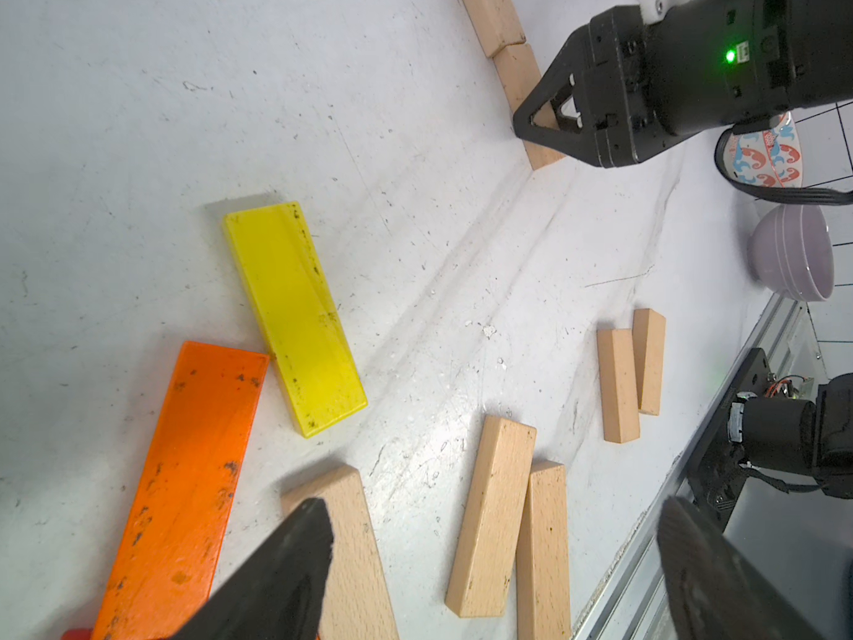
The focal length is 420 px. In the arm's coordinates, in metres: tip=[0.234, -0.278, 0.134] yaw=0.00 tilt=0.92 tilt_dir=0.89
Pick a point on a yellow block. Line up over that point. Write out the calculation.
Yellow block: pixel (268, 235)
Where the gripper would land: (319, 445)
Gap right in the image ≈ -0.030 m
Gap up in the image ≈ 0.081 m
Image right, in the arm's axes = (cos(yaw), sin(yaw)) = (cos(0.00), sin(0.00)) = (1.000, 0.000)
Image up, in the arm's axes = (-sin(yaw), cos(yaw)) = (0.000, 1.000)
Move = gap right × image right + gap up × image up = -0.030 × (1.000, 0.000) + 0.081 × (0.000, 1.000) = (-0.030, 0.081) m
New position = tip + move = (0.234, -0.278) + (-0.030, 0.081) = (0.204, -0.197) m
Distance to move = √((-0.030)² + 0.081²) = 0.086 m
Lined up already (within 0.02 m)? 0.086 ≥ 0.02, so no
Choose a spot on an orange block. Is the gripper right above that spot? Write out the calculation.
Orange block: pixel (165, 565)
Where the gripper would land: (319, 445)
Gap right in the image ≈ -0.051 m
Gap up in the image ≈ -0.028 m
Image right, in the arm's axes = (cos(yaw), sin(yaw)) = (cos(0.00), sin(0.00)) = (1.000, 0.000)
Image up, in the arm's axes = (-sin(yaw), cos(yaw)) = (0.000, 1.000)
Move = gap right × image right + gap up × image up = -0.051 × (1.000, 0.000) + (-0.028) × (0.000, 1.000) = (-0.051, -0.028) m
New position = tip + move = (0.234, -0.278) + (-0.051, -0.028) = (0.183, -0.306) m
Distance to move = √((-0.051)² + (-0.028)²) = 0.058 m
Lined up (within 0.02 m)? 0.058 ≥ 0.02, so no
